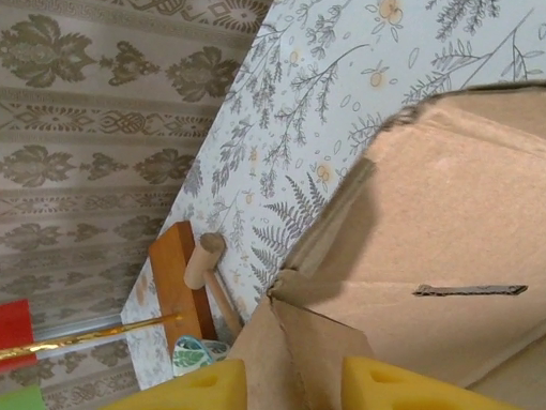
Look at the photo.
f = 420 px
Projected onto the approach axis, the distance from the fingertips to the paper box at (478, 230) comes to 3 cm.
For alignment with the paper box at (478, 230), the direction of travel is right.
